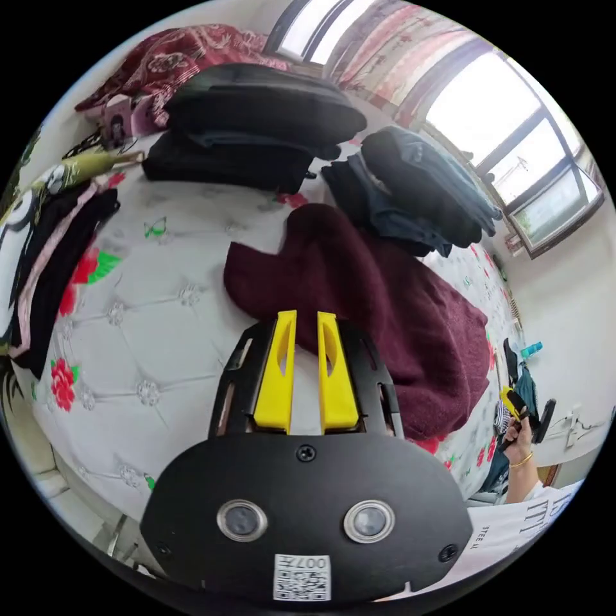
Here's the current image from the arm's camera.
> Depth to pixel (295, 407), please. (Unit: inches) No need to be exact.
That's 8 in.
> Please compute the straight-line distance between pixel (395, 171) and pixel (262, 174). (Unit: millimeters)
I'd say 244 mm.
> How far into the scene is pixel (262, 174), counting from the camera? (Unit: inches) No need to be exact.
Somewhere near 11 in.
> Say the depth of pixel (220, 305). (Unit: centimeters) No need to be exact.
Its depth is about 21 cm.
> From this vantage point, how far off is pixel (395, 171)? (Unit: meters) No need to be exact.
I'd estimate 0.24 m.
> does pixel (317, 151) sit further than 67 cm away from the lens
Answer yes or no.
No
